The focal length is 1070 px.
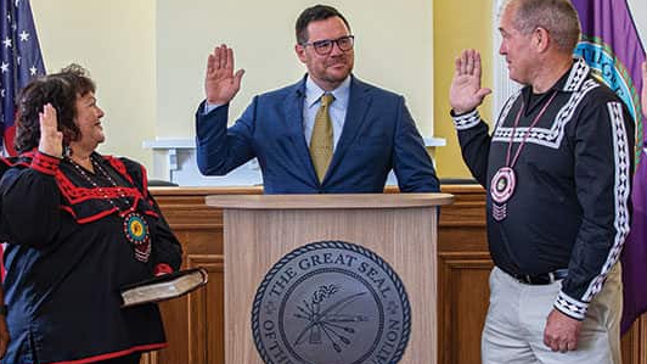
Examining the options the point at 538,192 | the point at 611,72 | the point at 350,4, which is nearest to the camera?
the point at 538,192

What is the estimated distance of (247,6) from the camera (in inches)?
220

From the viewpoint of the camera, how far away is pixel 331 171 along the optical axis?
117 inches

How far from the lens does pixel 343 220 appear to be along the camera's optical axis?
2.43 m

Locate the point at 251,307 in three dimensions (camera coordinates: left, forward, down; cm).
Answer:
(16, 243, 28)

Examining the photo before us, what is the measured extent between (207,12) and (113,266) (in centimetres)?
325

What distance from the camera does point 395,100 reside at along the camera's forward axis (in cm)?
303

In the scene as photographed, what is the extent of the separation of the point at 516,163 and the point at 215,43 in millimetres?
3320

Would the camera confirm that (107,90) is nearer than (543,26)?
No

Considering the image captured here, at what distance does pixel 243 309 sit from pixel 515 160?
2.33 feet

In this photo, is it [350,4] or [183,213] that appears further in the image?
[350,4]

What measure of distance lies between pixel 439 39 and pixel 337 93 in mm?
2857

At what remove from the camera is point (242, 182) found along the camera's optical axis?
215 inches

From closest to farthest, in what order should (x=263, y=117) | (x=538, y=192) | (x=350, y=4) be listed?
1. (x=538, y=192)
2. (x=263, y=117)
3. (x=350, y=4)

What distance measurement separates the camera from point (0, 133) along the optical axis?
419cm

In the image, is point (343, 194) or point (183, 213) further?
point (183, 213)

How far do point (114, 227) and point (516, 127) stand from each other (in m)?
0.97

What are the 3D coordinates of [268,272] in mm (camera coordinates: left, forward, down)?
(123, 2424, 204)

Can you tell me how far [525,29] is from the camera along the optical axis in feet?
7.97

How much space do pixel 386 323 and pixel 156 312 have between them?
563mm

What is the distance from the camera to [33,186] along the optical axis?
2369 mm

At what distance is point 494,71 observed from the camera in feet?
18.9

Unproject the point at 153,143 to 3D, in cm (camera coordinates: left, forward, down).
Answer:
(86, 551, -20)
